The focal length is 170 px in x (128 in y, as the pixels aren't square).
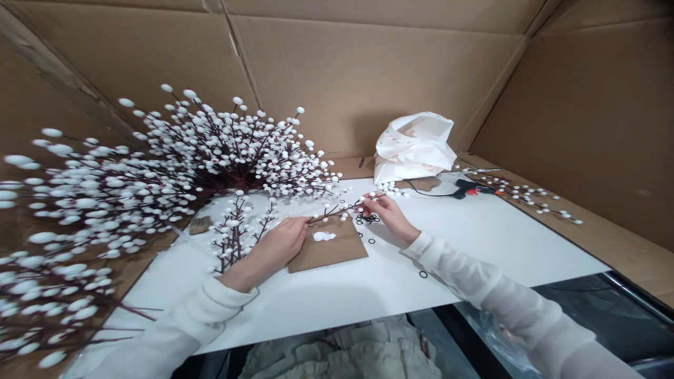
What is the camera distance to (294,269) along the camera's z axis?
0.296 meters

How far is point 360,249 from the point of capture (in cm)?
33.0

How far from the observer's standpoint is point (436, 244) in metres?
0.277

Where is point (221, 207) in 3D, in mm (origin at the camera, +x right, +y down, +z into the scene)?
(-304, 67, 424)

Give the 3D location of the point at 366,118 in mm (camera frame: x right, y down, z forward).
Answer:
(78, -309, 576)

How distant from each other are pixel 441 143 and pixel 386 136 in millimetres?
164

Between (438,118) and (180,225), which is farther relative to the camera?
(438,118)

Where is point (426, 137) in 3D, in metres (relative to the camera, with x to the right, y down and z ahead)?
(0.235, -0.188, 0.481)

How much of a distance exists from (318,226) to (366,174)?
30.3 cm

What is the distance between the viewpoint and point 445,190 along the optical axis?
0.500m

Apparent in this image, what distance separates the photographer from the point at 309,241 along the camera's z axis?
34.0 cm

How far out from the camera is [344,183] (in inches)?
20.54

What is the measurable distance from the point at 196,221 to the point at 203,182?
160 millimetres

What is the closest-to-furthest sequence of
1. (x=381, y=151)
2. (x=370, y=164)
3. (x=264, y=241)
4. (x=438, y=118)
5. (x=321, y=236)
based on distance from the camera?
(x=264, y=241)
(x=321, y=236)
(x=438, y=118)
(x=381, y=151)
(x=370, y=164)

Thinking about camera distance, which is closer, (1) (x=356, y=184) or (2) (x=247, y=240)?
(2) (x=247, y=240)

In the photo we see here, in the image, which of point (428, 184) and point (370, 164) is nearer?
point (428, 184)

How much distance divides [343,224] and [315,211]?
82 millimetres

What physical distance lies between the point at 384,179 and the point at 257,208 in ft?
1.210

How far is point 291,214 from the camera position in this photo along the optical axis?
40.5 centimetres

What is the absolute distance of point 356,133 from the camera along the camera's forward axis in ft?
1.980

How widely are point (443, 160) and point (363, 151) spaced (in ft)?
0.928

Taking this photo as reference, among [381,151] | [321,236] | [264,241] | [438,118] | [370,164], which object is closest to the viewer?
[264,241]

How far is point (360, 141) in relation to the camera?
62.3 cm
